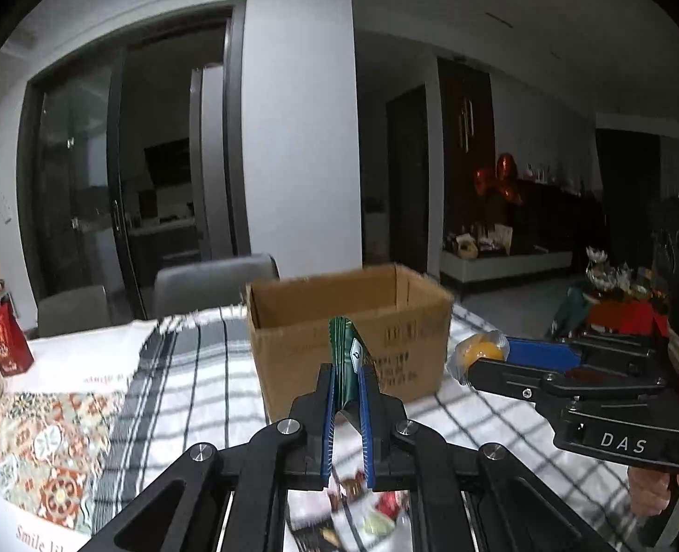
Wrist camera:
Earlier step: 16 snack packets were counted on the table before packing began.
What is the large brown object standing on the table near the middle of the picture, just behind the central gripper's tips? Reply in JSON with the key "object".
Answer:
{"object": "cardboard box"}
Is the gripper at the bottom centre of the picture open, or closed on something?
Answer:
Closed on a green packet
Estimate the extra distance from the camera to the point at [304, 535] compared with the point at [345, 356].
Answer:
4.9 cm
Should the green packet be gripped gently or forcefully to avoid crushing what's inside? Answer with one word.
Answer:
Gently
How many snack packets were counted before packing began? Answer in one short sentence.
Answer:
16 snack packets were counted before packing began.
Going by depth from the camera, is the point at [125, 157] the nearer one relative to the open cardboard box at [303, 364]? Return a boolean.
Answer:
false
